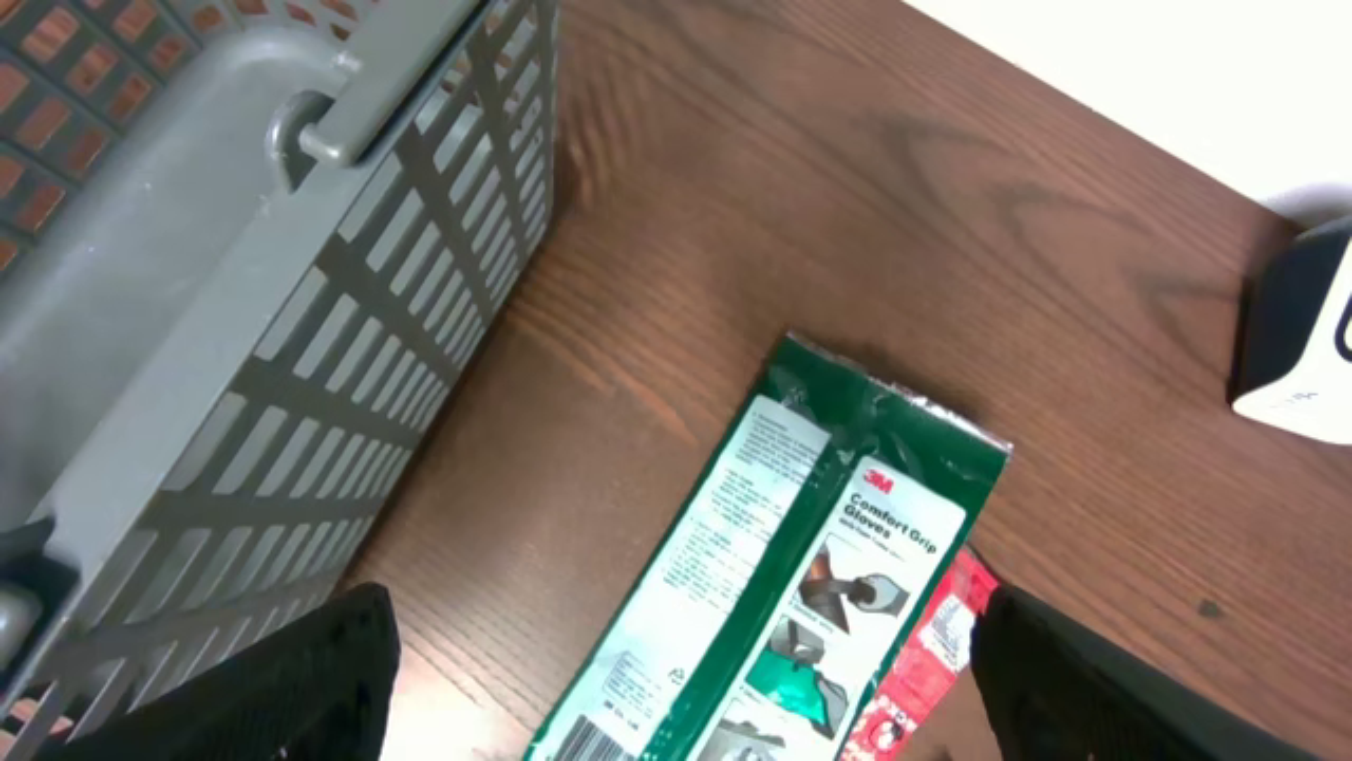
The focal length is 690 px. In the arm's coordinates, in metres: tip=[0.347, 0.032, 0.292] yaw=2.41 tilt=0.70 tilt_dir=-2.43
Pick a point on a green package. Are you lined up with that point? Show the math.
Green package: pixel (740, 658)
Going straight down, the gripper lands at: (622, 568)
Gap right in the image ≈ 0.060 m
Gap up in the image ≈ -0.044 m
Image right, in the arm's axes = (cos(yaw), sin(yaw)) = (cos(2.41), sin(2.41)) = (-0.744, 0.668)
Image up, in the arm's axes = (-sin(yaw), cos(yaw)) = (-0.668, -0.744)
Move = gap right × image right + gap up × image up = 0.060 × (-0.744, 0.668) + (-0.044) × (-0.668, -0.744) = (-0.015, 0.073) m
New position = tip + move = (0.347, 0.032) + (-0.015, 0.073) = (0.332, 0.105) m
Length of the move = √((-0.015)² + 0.073²) = 0.075 m
Lined up (within 0.02 m)? 0.075 ≥ 0.02, so no
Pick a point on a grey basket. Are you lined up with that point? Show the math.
Grey basket: pixel (279, 157)
Going straight down, the gripper lands at: (622, 568)
Gap right in the image ≈ -0.090 m
Gap up in the image ≈ 0.099 m
Image right, in the arm's axes = (cos(yaw), sin(yaw)) = (cos(2.41), sin(2.41)) = (-0.744, 0.668)
Image up, in the arm's axes = (-sin(yaw), cos(yaw)) = (-0.668, -0.744)
Move = gap right × image right + gap up × image up = -0.090 × (-0.744, 0.668) + 0.099 × (-0.668, -0.744) = (0.001, -0.134) m
New position = tip + move = (0.347, 0.032) + (0.001, -0.134) = (0.348, -0.102) m
Length of the move = √(0.001² + (-0.134)²) = 0.134 m
Lined up (within 0.02 m)? 0.134 ≥ 0.02, so no
